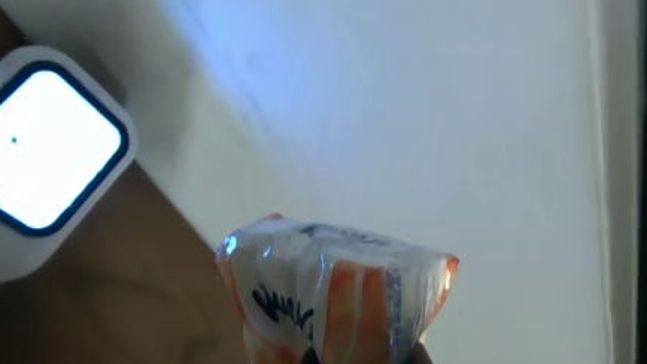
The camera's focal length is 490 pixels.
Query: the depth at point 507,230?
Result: About 36.0 centimetres.
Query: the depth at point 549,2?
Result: About 23.9 centimetres.
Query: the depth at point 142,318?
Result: About 42.3 centimetres.
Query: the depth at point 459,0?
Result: About 25.0 centimetres.
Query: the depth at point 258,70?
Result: About 31.7 centimetres.
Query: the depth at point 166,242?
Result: About 45.4 centimetres.
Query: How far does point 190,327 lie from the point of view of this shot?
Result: I'd say 46.7 centimetres.
